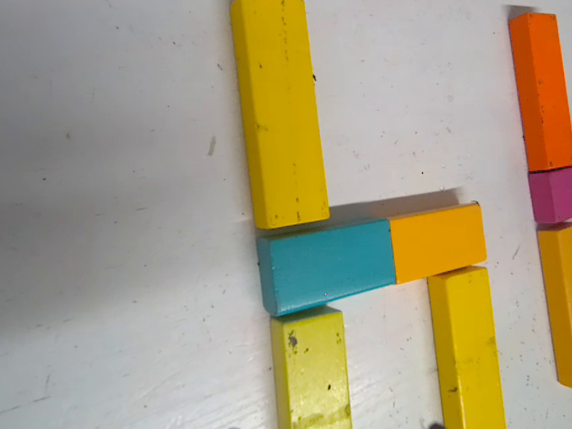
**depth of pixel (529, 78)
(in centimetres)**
Approximately 25.9 centimetres.

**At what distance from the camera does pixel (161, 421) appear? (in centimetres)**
That's 18.2 centimetres.

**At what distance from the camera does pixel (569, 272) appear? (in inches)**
I'd estimate 10.3 inches.

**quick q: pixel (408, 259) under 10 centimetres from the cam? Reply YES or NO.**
NO

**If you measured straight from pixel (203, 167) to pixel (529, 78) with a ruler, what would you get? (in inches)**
My estimate is 7.9 inches.

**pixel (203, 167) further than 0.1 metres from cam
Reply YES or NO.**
YES

